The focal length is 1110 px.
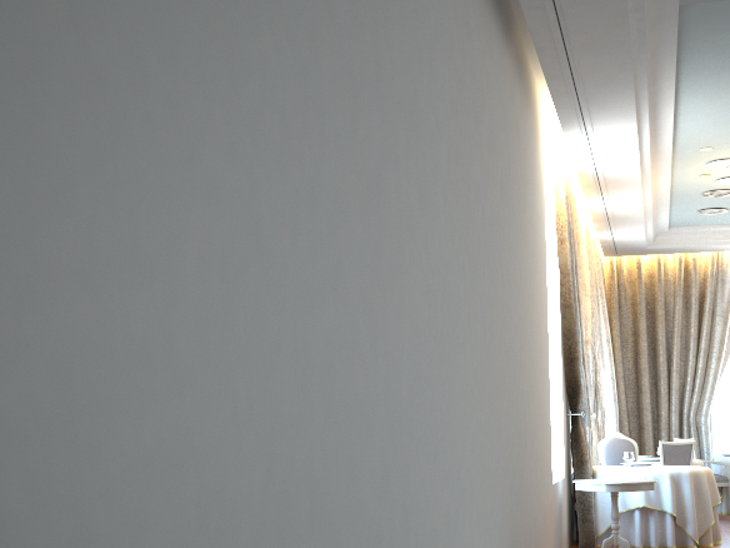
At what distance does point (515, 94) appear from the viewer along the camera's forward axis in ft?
28.6

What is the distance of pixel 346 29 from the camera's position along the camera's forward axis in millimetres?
3870

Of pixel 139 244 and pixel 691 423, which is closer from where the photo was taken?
pixel 139 244

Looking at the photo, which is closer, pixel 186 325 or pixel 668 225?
pixel 186 325

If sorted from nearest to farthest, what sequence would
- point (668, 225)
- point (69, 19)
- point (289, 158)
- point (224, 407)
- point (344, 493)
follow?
point (69, 19) → point (224, 407) → point (289, 158) → point (344, 493) → point (668, 225)

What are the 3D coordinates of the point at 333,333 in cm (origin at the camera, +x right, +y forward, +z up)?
(-10, 353, -19)

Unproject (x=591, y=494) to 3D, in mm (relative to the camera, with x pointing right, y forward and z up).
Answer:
(2479, 11988, -2410)

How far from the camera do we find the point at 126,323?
7.09 feet

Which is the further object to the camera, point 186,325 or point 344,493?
point 344,493

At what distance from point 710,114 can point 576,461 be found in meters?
3.96

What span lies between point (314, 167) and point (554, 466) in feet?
29.3

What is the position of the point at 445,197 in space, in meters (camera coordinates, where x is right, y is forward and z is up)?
(0.40, 5.57, 0.38)

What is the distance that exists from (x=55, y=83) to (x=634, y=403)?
55.6ft

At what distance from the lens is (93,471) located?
6.57 ft

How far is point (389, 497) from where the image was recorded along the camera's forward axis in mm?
4152

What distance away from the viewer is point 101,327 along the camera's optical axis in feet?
6.77

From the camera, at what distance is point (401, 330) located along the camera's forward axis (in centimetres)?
448

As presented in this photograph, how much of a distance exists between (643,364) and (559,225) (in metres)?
6.59

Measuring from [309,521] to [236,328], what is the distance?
30.4 inches

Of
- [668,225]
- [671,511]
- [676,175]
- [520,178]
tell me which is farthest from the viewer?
[668,225]

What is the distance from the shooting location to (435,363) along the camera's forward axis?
5.13m

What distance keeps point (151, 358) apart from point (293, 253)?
0.98m

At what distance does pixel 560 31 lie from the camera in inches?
308
